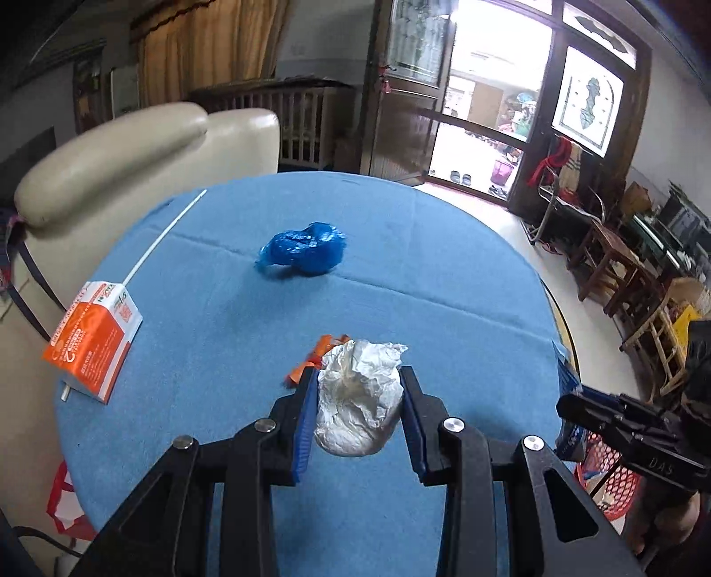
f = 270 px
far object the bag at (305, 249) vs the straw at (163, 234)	The straw
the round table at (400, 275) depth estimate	39.8 centimeters
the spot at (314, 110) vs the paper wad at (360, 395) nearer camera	The paper wad at (360, 395)
